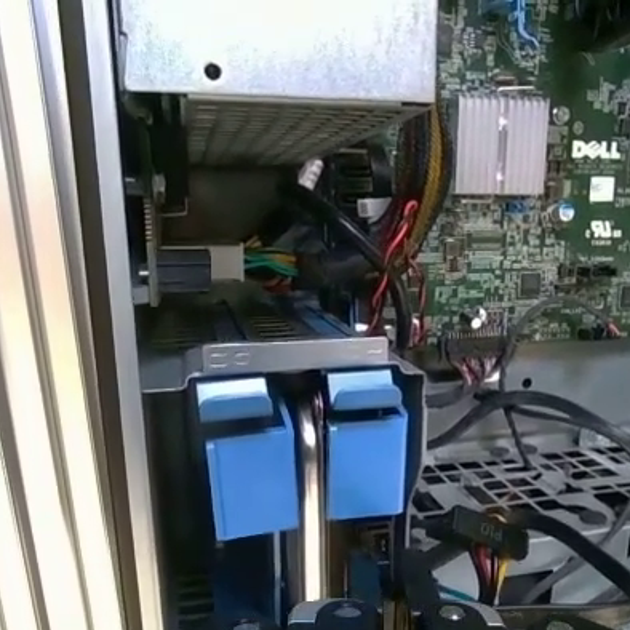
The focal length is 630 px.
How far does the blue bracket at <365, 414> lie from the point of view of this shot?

15.8 centimeters

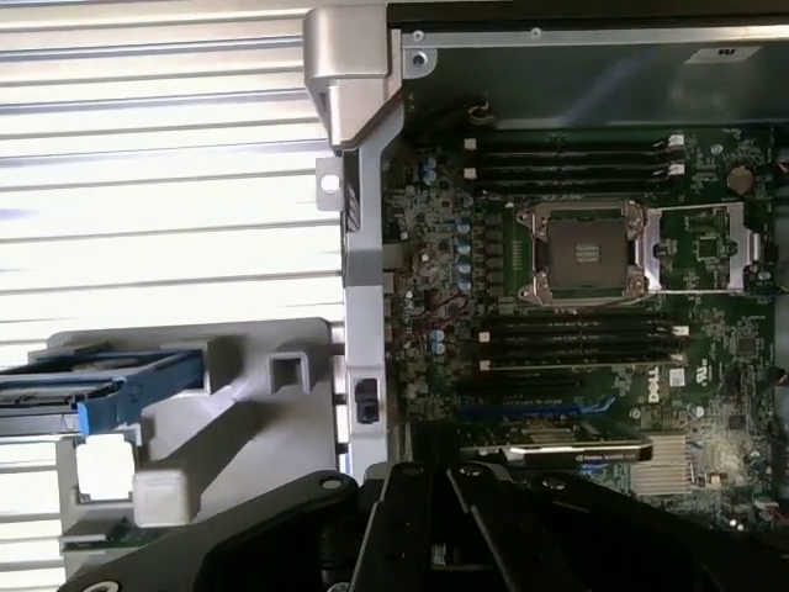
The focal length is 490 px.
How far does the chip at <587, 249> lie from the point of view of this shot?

35.5 centimeters

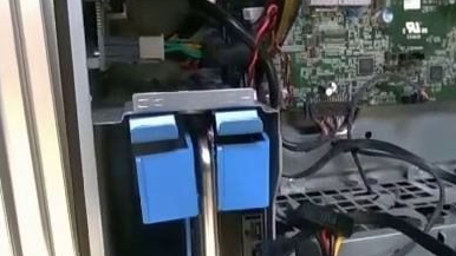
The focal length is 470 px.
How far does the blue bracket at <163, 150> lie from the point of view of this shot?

17.0 centimeters

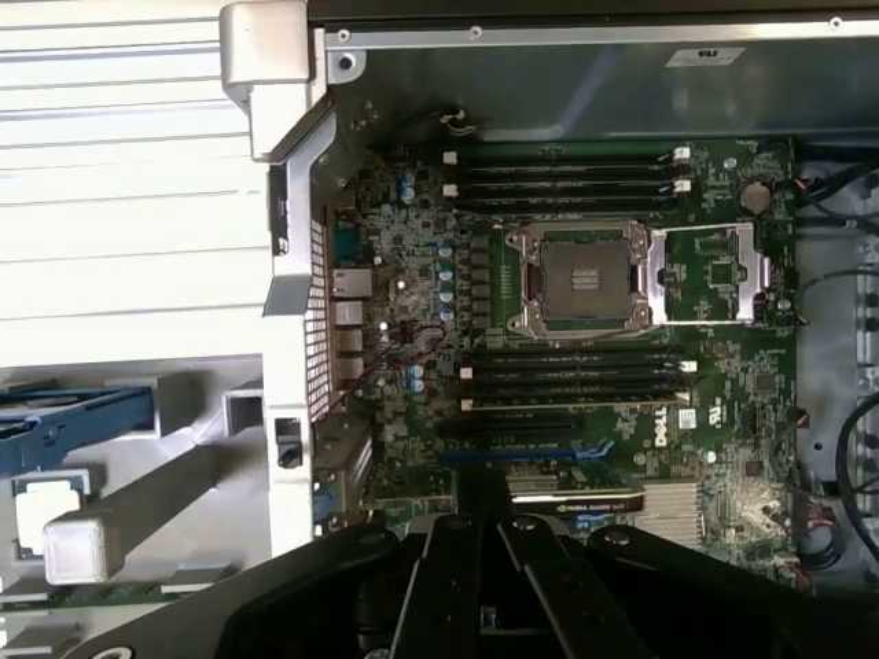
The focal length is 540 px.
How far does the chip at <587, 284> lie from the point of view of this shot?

35.5 centimeters

